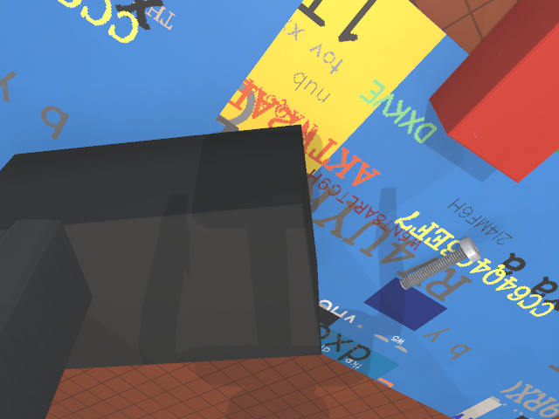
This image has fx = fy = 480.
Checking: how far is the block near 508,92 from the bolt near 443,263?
Around 129 millimeters.
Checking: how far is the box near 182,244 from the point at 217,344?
Around 71 millimeters.
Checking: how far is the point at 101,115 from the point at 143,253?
Around 85 millimeters.
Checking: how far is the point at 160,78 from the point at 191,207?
Around 76 millimeters.
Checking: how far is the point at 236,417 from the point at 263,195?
Around 305 millimeters.
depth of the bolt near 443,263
Around 299 millimeters.
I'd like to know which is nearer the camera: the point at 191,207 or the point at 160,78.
The point at 191,207.
